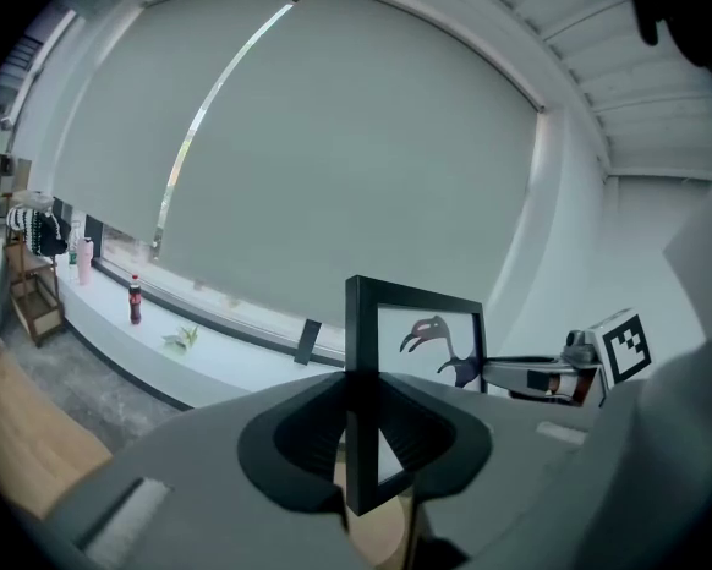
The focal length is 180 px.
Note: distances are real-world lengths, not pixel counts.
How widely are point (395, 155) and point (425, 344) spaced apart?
0.818 metres

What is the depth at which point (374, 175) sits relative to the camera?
69.3 centimetres

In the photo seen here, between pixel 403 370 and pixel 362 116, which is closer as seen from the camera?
pixel 403 370

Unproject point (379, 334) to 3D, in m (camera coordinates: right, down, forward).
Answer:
(0.016, 0.033, 0.119)

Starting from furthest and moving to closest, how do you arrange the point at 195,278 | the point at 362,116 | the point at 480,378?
the point at 195,278 → the point at 362,116 → the point at 480,378

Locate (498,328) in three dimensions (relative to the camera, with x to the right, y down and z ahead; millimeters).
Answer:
(812, 250, 870)

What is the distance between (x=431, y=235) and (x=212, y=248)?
0.975 meters

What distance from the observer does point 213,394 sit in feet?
2.055

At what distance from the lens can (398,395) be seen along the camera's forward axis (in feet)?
0.287

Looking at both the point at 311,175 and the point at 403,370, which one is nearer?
the point at 403,370

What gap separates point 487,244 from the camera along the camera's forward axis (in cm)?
85.4

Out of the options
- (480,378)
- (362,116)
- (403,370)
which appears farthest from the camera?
(362,116)

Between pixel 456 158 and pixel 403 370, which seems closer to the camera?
pixel 403 370

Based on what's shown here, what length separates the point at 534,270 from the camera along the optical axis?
2.480 ft

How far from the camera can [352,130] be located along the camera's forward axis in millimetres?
628

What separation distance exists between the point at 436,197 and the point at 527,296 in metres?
0.729

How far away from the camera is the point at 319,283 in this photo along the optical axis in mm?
782

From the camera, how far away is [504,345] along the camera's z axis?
2.683 ft

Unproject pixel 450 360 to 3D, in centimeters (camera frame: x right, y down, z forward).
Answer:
(8.6, 6.9, 14.9)

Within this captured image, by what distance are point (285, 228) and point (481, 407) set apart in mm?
779

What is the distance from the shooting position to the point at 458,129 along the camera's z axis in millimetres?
669

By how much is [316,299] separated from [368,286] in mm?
704

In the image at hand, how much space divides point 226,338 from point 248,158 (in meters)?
0.868
